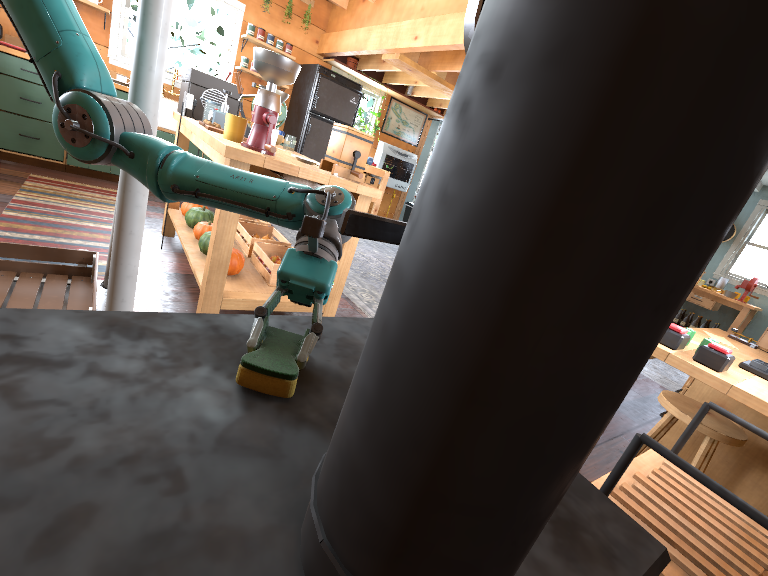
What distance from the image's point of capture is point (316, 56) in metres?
4.676

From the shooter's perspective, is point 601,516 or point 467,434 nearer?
point 467,434

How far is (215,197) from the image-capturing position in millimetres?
565

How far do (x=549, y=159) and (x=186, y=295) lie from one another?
2.263m

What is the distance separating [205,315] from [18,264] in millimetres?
1301

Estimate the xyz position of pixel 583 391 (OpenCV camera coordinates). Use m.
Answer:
(0.088, 0.046, 0.165)

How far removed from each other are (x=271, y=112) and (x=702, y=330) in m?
2.282

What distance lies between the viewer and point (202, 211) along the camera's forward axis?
2423 mm

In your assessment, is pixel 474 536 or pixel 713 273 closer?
pixel 474 536

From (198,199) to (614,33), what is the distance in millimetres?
588

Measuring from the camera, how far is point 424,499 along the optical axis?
189mm

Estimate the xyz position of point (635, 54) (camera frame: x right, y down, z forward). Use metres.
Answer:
(0.086, -0.080, 0.128)

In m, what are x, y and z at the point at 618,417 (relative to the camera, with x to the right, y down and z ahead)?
(1.526, 0.843, 2.439)

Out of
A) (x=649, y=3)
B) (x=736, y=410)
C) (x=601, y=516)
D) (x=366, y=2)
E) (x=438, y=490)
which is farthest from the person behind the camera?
(x=366, y=2)

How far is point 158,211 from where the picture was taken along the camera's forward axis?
130.26 inches

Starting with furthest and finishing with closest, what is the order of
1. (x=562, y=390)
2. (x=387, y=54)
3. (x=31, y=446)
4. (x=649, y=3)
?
(x=387, y=54), (x=31, y=446), (x=562, y=390), (x=649, y=3)

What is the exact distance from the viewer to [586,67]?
13.4 cm

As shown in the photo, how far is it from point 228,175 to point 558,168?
54.5cm

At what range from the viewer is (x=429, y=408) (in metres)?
0.181

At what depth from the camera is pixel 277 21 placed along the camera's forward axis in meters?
4.298

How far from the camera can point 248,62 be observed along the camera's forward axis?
419.5 centimetres

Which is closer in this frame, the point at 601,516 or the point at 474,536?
the point at 474,536

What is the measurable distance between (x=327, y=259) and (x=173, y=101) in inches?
179.34
